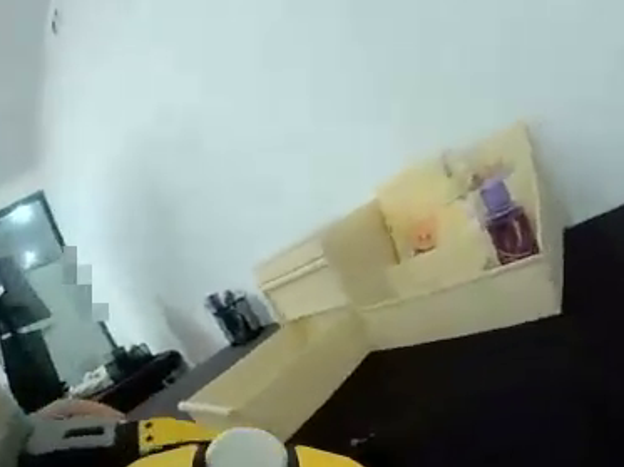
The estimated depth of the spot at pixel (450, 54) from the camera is 39cm.
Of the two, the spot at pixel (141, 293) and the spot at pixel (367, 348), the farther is the spot at pixel (141, 293).
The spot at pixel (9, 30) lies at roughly 99cm from the camera.
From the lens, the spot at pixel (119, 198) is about 119cm away.
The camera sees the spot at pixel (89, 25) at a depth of 89cm.
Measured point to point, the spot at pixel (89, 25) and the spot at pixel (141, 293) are 114cm apart.
